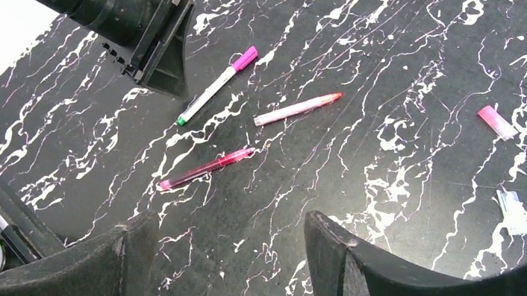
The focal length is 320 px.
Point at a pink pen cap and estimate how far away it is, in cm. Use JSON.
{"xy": [249, 56], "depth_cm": 42.2}
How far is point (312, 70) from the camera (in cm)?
40.3
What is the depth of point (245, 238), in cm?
34.8
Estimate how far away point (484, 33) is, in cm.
37.1
